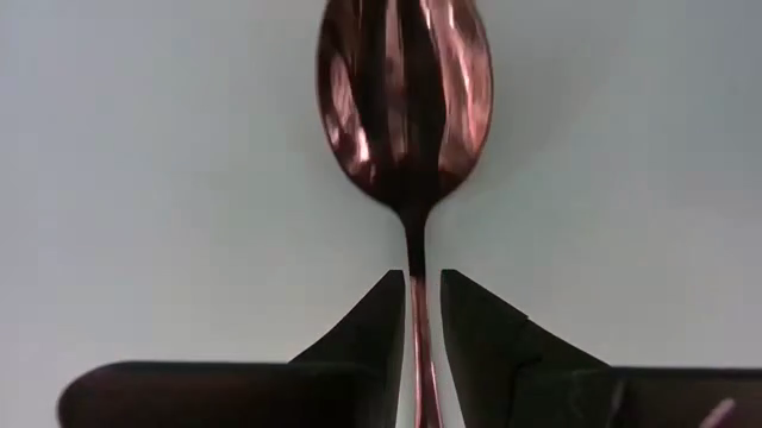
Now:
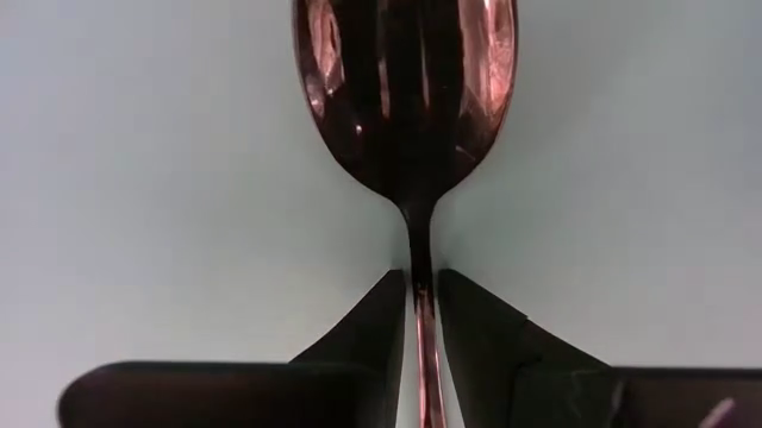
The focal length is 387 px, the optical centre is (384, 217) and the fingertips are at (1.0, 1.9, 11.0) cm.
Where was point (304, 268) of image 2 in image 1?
[309, 268]
